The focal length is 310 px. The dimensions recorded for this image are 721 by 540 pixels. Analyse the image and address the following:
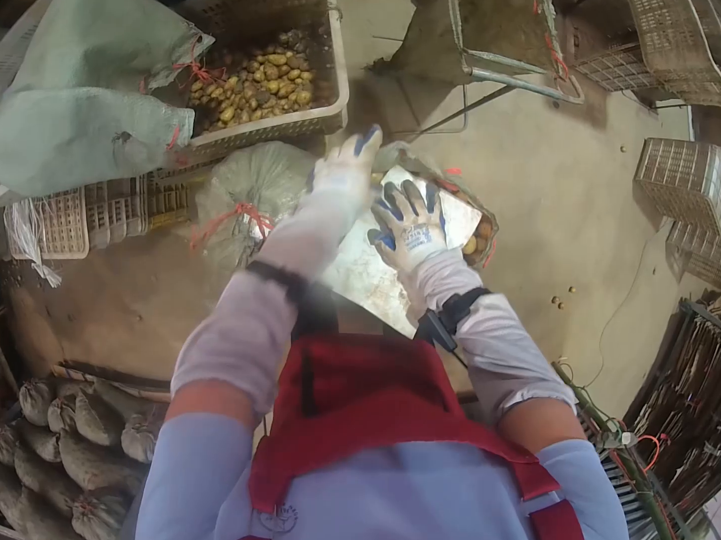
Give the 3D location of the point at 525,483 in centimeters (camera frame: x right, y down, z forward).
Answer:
(12.1, 15.2, 15.9)

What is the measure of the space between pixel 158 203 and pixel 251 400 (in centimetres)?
90.8

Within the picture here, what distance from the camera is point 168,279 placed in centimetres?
115.9

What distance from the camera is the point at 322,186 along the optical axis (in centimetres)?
39.6

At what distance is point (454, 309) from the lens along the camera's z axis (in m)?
0.41

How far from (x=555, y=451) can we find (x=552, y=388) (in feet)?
0.27

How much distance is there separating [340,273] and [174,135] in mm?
324

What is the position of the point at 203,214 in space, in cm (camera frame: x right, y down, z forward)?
(-27.3, -10.0, 48.2)

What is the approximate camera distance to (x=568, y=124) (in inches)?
39.84

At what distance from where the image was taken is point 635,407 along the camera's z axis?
1.39 meters

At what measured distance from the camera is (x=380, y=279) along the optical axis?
1.664 feet

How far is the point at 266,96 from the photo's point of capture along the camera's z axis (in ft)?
2.07

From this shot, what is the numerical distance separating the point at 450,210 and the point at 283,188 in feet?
0.91

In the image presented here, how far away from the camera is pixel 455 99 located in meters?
0.99

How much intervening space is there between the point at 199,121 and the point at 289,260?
2.055 ft

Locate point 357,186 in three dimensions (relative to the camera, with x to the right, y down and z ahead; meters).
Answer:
(-0.004, -0.107, 0.385)

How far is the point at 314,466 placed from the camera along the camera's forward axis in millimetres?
194
